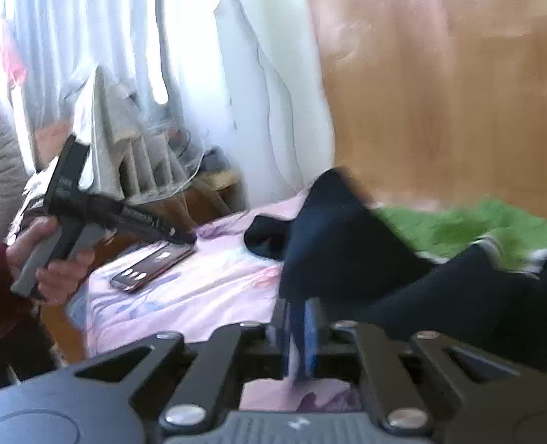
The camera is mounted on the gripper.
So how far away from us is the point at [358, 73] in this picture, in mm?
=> 843
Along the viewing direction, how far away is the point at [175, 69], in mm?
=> 1514
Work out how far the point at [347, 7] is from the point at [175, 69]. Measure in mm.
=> 967
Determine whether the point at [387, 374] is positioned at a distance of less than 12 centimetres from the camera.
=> yes
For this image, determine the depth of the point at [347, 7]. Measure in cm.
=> 78.3
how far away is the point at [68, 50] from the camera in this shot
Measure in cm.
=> 195.8
